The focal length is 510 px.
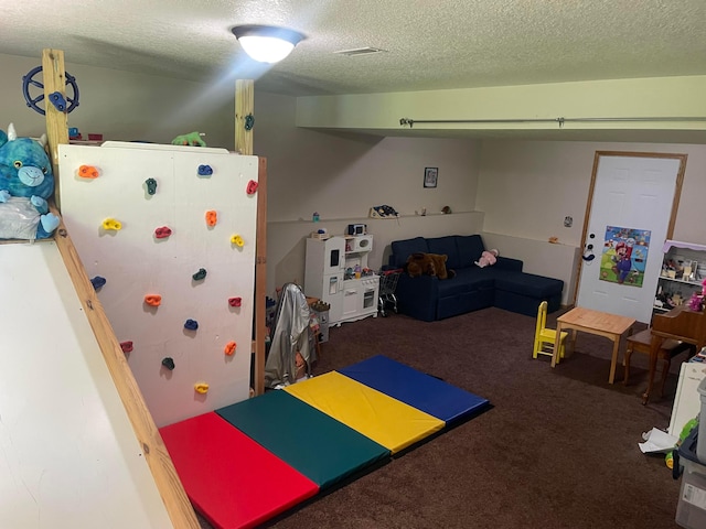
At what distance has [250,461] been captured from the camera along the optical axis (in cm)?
309

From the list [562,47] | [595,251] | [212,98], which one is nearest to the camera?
[562,47]

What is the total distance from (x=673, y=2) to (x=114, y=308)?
3.07 meters

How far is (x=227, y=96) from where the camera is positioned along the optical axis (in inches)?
190

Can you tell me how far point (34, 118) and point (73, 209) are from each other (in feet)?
4.99

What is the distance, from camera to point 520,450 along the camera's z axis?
11.6ft

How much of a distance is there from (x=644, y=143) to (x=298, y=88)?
4343 millimetres

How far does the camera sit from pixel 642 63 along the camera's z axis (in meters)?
2.74

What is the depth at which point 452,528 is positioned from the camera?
2756 millimetres

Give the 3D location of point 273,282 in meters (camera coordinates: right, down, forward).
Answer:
(-0.86, 0.19, 5.48)

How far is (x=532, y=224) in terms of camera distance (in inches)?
294

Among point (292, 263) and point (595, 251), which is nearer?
point (292, 263)

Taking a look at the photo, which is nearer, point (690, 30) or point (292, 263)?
point (690, 30)

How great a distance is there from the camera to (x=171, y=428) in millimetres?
3369

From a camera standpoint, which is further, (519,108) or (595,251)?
(595,251)

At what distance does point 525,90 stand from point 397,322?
319cm

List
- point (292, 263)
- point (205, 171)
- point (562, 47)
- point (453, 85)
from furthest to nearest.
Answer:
point (292, 263) → point (453, 85) → point (205, 171) → point (562, 47)

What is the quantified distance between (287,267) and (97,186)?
2.84 meters

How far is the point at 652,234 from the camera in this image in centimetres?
624

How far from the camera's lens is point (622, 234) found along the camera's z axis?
21.4 ft

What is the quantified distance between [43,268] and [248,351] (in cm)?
169

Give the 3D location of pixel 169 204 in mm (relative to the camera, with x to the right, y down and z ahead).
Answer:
(-1127, -369, 3145)

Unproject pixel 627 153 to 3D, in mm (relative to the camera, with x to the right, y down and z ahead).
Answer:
(3418, -1382, 6391)
